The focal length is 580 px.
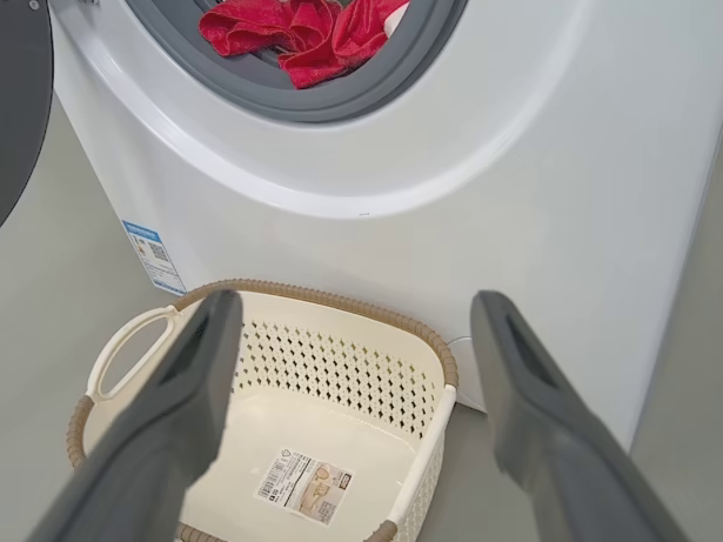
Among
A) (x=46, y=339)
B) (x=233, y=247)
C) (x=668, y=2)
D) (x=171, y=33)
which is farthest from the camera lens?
(x=46, y=339)

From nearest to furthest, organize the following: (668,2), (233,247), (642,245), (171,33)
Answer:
(668,2) < (642,245) < (171,33) < (233,247)

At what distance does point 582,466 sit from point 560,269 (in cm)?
34.7

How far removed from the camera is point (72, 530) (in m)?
0.060

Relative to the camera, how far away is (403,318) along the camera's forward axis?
505 mm

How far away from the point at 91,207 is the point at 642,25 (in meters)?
0.963

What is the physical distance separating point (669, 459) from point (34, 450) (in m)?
0.648

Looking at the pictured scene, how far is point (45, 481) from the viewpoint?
592mm

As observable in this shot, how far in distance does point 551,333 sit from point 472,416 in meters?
0.176

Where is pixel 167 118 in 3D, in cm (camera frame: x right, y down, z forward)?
(-18.8, -14.7, 54.7)

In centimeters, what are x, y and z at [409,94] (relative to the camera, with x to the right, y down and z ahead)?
(3.2, -12.2, 40.0)

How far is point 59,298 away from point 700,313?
2.757 feet

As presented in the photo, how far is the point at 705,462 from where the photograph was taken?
52.4 centimetres

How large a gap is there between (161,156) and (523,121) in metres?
0.366

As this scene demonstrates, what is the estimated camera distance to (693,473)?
519mm

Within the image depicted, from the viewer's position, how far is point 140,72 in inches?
20.85

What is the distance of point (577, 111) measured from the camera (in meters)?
0.326

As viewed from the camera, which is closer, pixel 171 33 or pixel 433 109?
pixel 433 109

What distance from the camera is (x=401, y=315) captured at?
50.9cm

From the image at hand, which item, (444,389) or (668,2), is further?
(444,389)

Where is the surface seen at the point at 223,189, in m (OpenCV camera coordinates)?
(-0.132, -0.077, 0.544)

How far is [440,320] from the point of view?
1.656 ft

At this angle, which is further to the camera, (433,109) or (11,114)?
(11,114)
